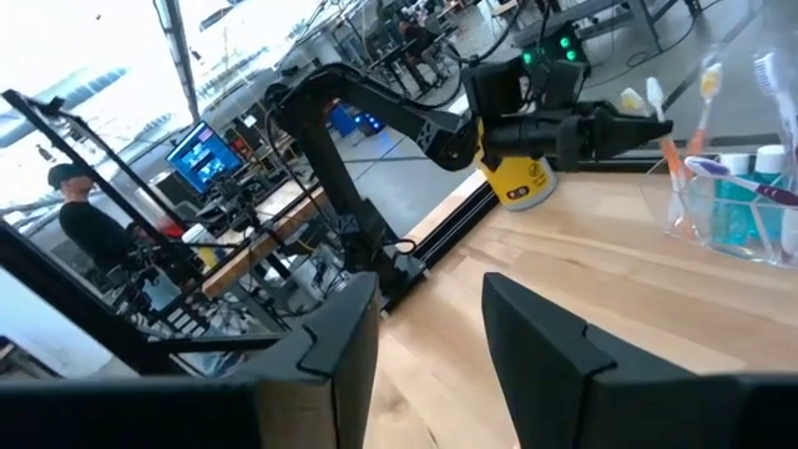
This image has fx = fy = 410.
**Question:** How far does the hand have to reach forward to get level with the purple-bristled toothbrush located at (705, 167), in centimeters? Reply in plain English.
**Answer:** The fingertips would draw even with the purple-bristled toothbrush located at (705, 167) after a forward move of 30.0 centimeters.

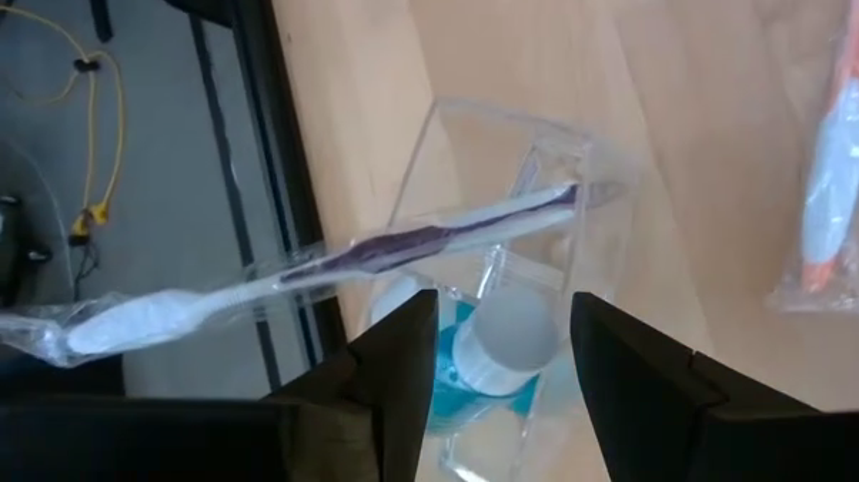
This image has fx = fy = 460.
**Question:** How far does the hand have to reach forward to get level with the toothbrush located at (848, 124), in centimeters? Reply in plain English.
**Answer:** The fingertips would draw even with the toothbrush located at (848, 124) after a forward move of 6.1 centimeters.

